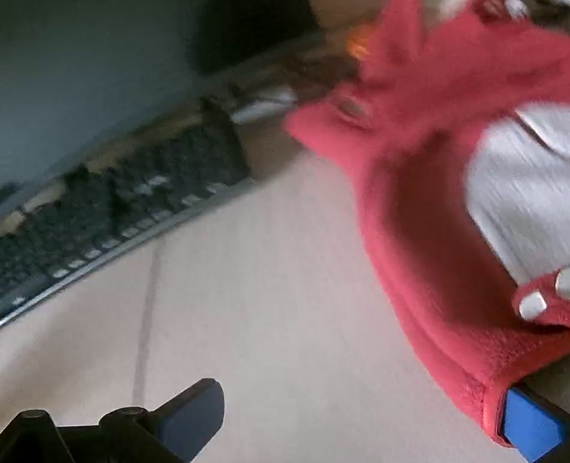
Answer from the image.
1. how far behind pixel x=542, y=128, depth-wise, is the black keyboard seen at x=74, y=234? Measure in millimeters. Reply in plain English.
Relative to the camera, the black keyboard seen at x=74, y=234 is deeper than pixel x=542, y=128 by 170 millimeters.
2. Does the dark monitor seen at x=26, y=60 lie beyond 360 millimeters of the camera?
yes
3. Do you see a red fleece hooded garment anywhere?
yes
